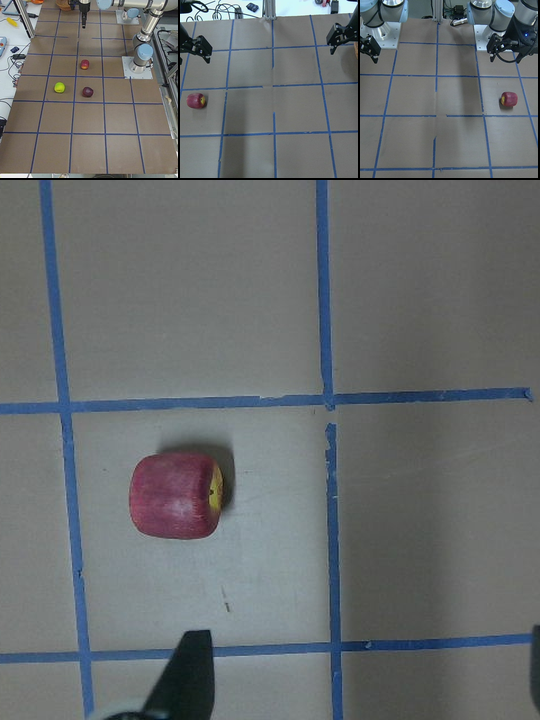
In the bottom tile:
Right now, the red apple at [177, 496] is 12 inches from the gripper tips.
